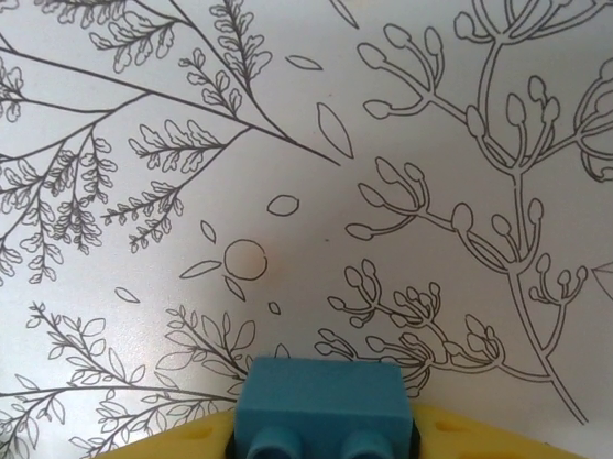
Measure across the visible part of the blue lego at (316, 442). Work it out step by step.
Physical size ~ 3.1 cm
Edge pixels: (234, 442), (411, 442)
Apparent size = 411 - 234 = 177 px
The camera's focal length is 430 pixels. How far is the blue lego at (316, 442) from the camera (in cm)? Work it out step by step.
Depth = focal length * physical size / apparent size = 430 * 3.1 / 177 = 7.5 cm
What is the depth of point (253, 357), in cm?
9.4
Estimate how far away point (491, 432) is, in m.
0.07
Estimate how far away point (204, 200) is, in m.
0.09
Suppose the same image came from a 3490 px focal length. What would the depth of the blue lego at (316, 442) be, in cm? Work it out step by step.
Depth = focal length * physical size / apparent size = 3490 * 3.1 / 177 = 61.1 cm
